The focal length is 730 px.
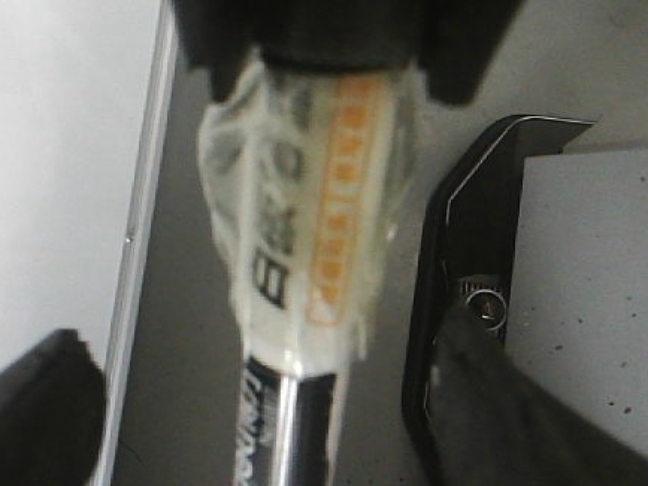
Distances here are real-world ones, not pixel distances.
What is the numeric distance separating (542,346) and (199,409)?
510 mm

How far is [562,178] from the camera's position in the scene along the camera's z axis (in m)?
0.802

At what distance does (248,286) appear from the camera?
0.091 metres

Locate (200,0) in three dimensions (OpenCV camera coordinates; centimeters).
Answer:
(-1.2, -2.3, 6.8)

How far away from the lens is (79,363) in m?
0.106

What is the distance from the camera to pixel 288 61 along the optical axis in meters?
0.072

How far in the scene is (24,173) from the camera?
34.1 centimetres

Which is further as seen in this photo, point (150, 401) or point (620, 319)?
point (150, 401)

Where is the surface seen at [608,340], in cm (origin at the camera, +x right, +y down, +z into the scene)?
(25.4, 8.7, 68.7)

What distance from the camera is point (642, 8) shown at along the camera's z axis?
43.95 inches

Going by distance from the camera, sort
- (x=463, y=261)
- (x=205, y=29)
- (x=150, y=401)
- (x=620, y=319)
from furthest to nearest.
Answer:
1. (x=150, y=401)
2. (x=463, y=261)
3. (x=620, y=319)
4. (x=205, y=29)

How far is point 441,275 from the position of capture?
0.978 meters

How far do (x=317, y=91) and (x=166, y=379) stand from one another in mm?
1044

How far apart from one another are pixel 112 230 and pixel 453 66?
1.129 ft

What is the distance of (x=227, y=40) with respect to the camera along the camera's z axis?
72 millimetres

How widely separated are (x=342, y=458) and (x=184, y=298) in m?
0.322

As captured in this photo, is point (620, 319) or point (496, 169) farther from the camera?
point (496, 169)

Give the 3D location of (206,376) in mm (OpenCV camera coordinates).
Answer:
(-171, 195, 1068)

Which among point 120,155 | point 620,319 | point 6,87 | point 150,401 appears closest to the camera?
point 6,87

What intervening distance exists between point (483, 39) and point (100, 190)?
34.0 cm

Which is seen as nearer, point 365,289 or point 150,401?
point 365,289

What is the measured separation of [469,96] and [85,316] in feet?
1.109

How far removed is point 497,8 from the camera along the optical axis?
0.066m
